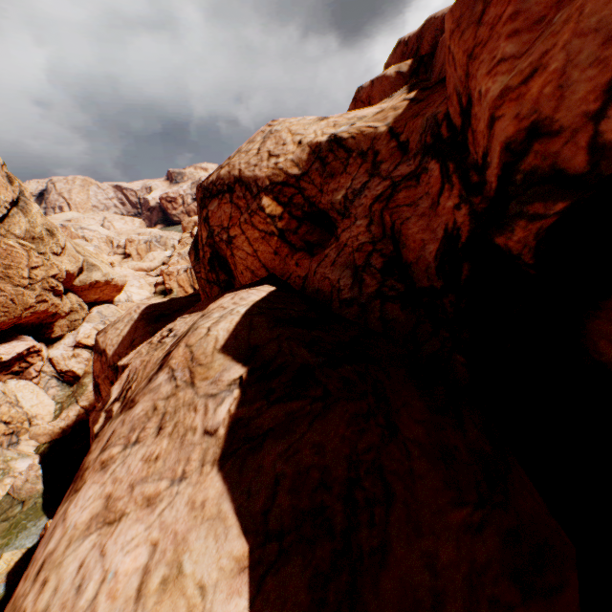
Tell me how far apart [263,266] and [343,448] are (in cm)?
884

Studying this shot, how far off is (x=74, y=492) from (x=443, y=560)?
23.6ft

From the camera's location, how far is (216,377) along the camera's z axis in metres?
7.03

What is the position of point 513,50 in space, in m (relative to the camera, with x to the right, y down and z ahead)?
(3.21, -3.94, 4.72)

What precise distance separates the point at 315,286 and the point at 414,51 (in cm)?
1967

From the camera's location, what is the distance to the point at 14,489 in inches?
1004

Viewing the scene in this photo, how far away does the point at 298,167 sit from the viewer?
36.9 ft

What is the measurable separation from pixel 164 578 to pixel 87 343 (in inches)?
1617

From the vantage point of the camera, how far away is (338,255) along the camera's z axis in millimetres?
9828

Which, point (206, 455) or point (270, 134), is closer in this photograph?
point (206, 455)

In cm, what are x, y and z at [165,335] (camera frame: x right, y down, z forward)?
(-564, 117, 1231)

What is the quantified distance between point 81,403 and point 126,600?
37.0 metres

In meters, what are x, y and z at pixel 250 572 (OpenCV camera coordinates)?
(-0.74, 3.51, 4.03)

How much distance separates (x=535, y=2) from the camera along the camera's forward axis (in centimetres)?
449

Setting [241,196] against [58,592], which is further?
[241,196]

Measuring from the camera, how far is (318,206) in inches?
428

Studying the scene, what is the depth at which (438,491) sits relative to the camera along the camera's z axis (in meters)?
4.13

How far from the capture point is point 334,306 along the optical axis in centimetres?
952

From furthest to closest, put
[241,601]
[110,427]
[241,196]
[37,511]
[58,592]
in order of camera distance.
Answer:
[37,511] > [241,196] > [110,427] > [58,592] > [241,601]

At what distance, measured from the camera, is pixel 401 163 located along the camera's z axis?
8672 mm

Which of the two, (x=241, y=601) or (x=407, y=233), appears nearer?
(x=241, y=601)

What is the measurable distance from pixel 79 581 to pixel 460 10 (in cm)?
1170

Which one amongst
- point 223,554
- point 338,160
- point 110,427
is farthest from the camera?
point 338,160
